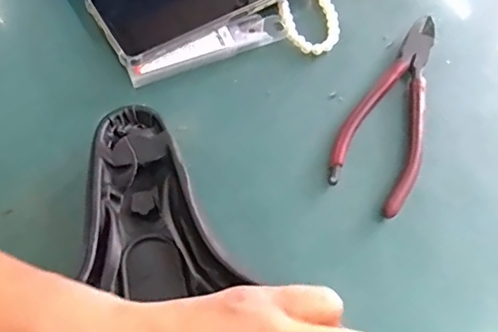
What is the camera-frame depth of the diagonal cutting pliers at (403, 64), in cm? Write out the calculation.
Edges: (417, 22), (335, 184)
Real span parallel to the image plane ≈ 12.4 cm
Span in pixels = sqrt((417 - 335)^2 + (184 - 22)^2) = 182 px
Focal length ≈ 520 px
Depth = focal length * real span / span in pixels = 520 * 12.4 / 182 = 35.4 cm
